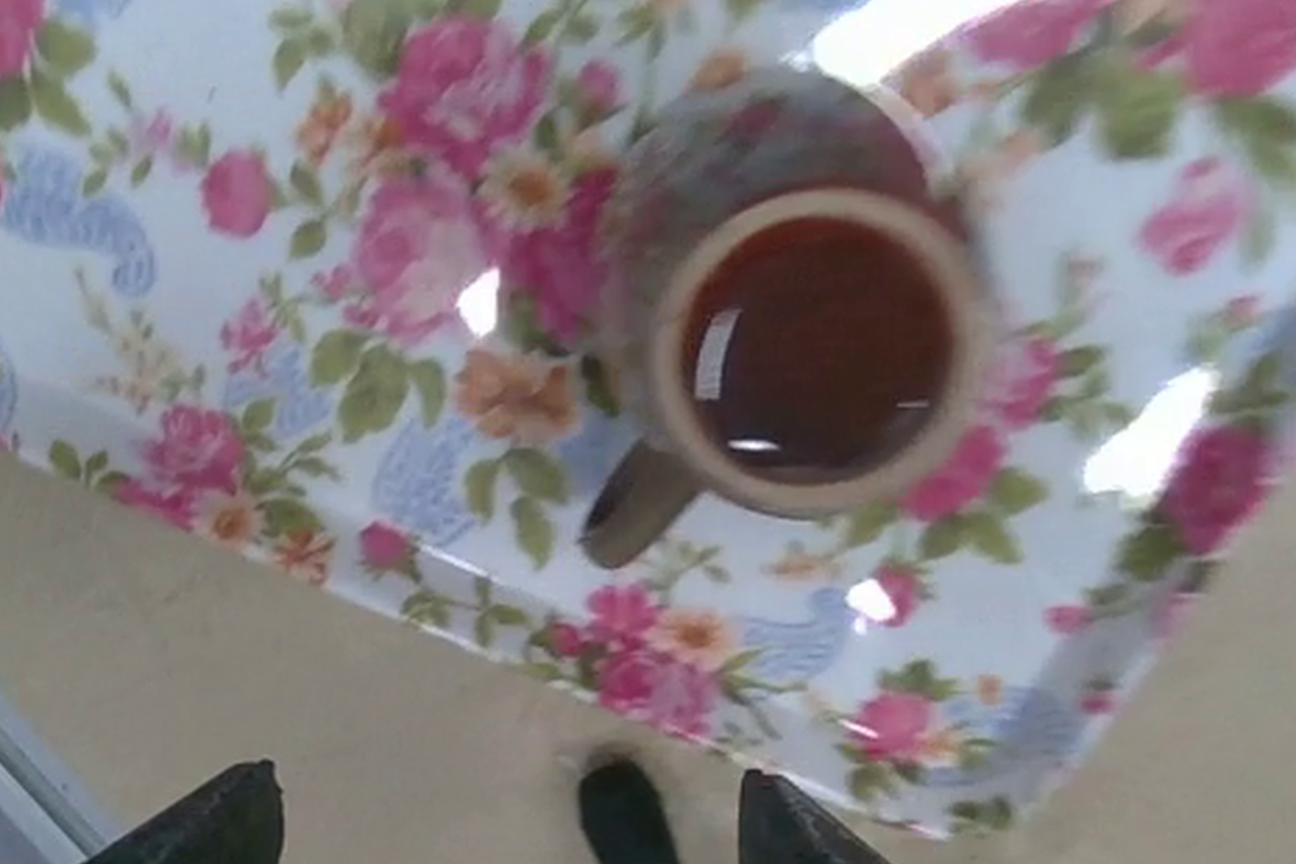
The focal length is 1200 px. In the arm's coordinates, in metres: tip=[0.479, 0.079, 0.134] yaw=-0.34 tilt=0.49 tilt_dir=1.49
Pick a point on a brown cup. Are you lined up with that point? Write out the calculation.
Brown cup: pixel (804, 165)
Spot straight below the gripper: (591, 556)
Gap right in the picture ≈ 0.032 m
Gap up in the picture ≈ 0.073 m
Picture right, in the arm's axes = (cos(yaw), sin(yaw)) = (cos(-0.34), sin(-0.34)) = (0.943, -0.333)
Picture up, in the arm's axes = (-sin(yaw), cos(yaw)) = (0.333, 0.943)
Move = gap right × picture right + gap up × picture up = 0.032 × (0.943, -0.333) + 0.073 × (0.333, 0.943) = (0.054, 0.058) m
Goal = tip + move = (0.479, 0.079) + (0.054, 0.058) = (0.533, 0.137) m
Distance to move = √(0.054² + 0.058²) = 0.079 m
Lined up (within 0.02 m)? 0.079 ≥ 0.02, so no
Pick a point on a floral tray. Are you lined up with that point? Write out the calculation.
Floral tray: pixel (165, 174)
Spot straight below the gripper: (591, 556)
Gap right in the picture ≈ -0.086 m
Gap up in the picture ≈ 0.069 m
Picture right, in the arm's axes = (cos(yaw), sin(yaw)) = (cos(-0.34), sin(-0.34)) = (0.943, -0.333)
Picture up, in the arm's axes = (-sin(yaw), cos(yaw)) = (0.333, 0.943)
Move = gap right × picture right + gap up × picture up = -0.086 × (0.943, -0.333) + 0.069 × (0.333, 0.943) = (-0.058, 0.094) m
Goal = tip + move = (0.479, 0.079) + (-0.058, 0.094) = (0.421, 0.173) m
Distance to move = √((-0.058)² + 0.094²) = 0.110 m
Lined up (within 0.02 m)? 0.110 ≥ 0.02, so no
